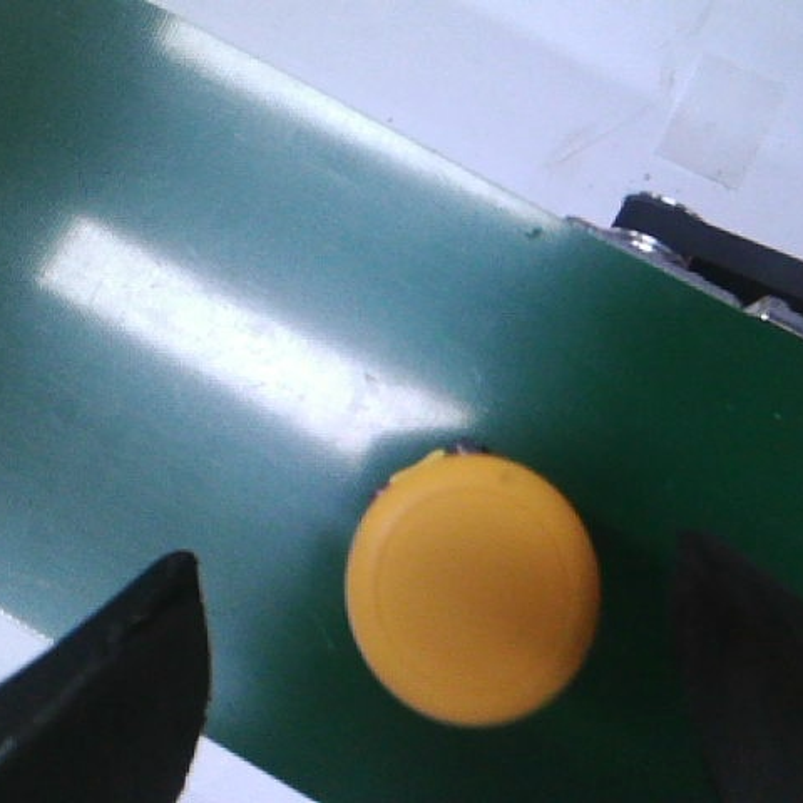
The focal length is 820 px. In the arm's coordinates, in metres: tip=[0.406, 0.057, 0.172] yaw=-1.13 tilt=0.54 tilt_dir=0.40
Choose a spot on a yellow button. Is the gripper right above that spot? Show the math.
Yellow button: at (470, 569)
Going straight down, the gripper lands at: (445, 592)
Gap right in the picture ≈ 0.005 m
Gap up in the picture ≈ 0.003 m
Picture right, in the arm's axes = (cos(yaw), sin(yaw)) = (cos(-1.13), sin(-1.13)) = (0.427, -0.904)
Picture up, in the arm's axes = (-sin(yaw), cos(yaw)) = (0.904, 0.427)
Move = gap right × picture right + gap up × picture up = 0.005 × (0.427, -0.904) + 0.003 × (0.904, 0.427) = (0.005, -0.003) m
New position = tip + move = (0.406, 0.057) + (0.005, -0.003) = (0.411, 0.054) m
Distance to move = √(0.005² + (-0.003)²) = 0.006 m
Lined up (within 0.02 m)? 0.006 < 0.02, so yes
